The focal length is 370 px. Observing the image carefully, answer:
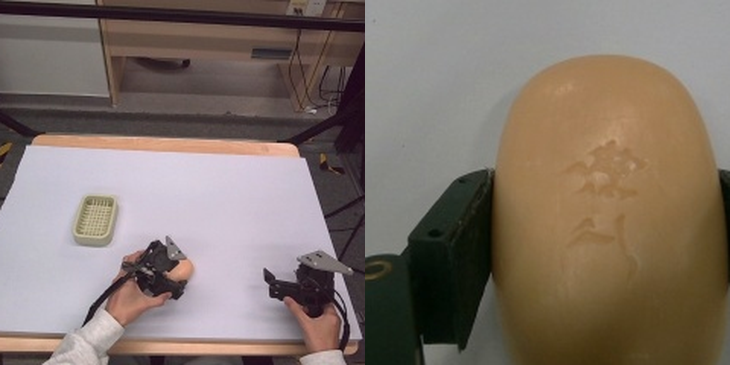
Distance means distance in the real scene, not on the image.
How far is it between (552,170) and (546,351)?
3.7 cm

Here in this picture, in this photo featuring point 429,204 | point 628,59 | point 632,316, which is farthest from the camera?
point 429,204

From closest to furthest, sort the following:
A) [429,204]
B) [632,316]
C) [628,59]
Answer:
1. [632,316]
2. [628,59]
3. [429,204]

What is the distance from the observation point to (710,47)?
0.122 metres

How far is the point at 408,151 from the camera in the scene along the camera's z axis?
0.399ft

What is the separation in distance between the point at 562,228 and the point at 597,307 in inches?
0.66

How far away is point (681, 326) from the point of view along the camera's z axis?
0.074m

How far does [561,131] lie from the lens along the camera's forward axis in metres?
0.084

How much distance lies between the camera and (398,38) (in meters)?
0.134

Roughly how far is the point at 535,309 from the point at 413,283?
2.4cm

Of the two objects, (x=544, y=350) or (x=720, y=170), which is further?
(x=720, y=170)

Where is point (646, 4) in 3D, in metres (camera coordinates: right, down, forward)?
(0.035, -0.063, 0.128)

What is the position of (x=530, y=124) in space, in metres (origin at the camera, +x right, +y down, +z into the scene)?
(-0.004, -0.014, 0.087)

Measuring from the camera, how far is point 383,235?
0.115 metres

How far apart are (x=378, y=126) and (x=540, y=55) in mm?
59

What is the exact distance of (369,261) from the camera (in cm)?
7.0

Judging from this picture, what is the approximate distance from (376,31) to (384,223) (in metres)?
0.071

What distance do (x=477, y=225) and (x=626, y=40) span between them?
0.276 feet

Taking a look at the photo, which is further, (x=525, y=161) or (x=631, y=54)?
(x=631, y=54)

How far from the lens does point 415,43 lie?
13.3 cm

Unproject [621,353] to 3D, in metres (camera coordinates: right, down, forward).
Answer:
(0.015, 0.034, 0.073)

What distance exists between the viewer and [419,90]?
0.127m

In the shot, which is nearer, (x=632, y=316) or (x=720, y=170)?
(x=632, y=316)
